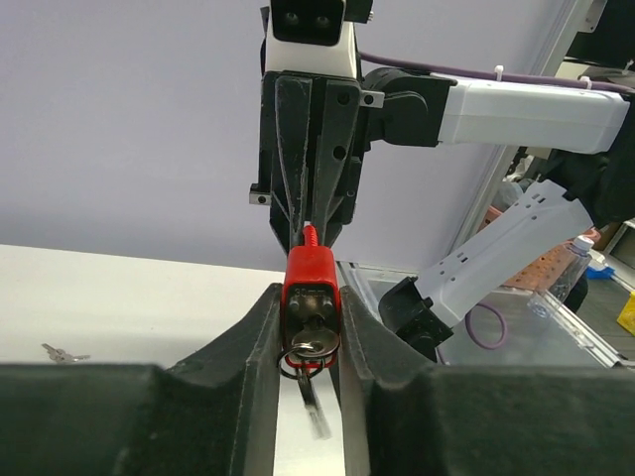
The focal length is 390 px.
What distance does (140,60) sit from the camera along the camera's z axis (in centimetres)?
55.8

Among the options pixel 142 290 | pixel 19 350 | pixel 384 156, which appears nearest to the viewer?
pixel 19 350

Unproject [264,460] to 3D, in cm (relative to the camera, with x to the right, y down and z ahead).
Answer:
(-1.2, 4.7, 8.3)

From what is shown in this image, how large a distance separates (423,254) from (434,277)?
391 mm

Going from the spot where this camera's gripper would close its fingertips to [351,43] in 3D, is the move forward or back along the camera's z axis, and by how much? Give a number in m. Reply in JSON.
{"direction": "forward", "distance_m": 0.087}

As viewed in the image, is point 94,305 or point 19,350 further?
point 94,305

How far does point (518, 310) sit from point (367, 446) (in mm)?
867

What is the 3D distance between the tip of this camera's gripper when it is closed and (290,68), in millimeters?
152

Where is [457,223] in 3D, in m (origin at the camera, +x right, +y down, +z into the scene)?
(0.296, -0.042, 0.825)

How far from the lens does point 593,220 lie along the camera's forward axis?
0.40m

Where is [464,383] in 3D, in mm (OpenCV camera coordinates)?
(12, 12, 33)

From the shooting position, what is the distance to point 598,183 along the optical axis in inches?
14.85

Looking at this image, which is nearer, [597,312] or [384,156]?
[384,156]

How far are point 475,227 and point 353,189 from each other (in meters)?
0.62

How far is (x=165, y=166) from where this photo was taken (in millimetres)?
640

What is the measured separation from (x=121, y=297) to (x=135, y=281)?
4.5 centimetres

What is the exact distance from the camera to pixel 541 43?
2.176 feet

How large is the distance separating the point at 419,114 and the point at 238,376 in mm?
295

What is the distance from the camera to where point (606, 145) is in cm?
36.6

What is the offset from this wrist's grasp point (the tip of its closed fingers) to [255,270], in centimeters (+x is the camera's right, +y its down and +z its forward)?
(-11.3, 3.0, 55.3)

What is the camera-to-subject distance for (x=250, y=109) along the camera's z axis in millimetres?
623

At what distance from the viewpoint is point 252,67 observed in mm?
594

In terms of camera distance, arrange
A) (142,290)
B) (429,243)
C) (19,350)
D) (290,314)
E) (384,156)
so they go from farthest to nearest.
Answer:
(429,243), (384,156), (142,290), (19,350), (290,314)

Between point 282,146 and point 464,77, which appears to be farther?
point 464,77

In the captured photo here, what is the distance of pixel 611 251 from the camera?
3165 millimetres

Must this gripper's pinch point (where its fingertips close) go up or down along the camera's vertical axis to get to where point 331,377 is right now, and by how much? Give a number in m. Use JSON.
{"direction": "down", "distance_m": 0.165}

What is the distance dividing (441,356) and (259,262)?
0.38m
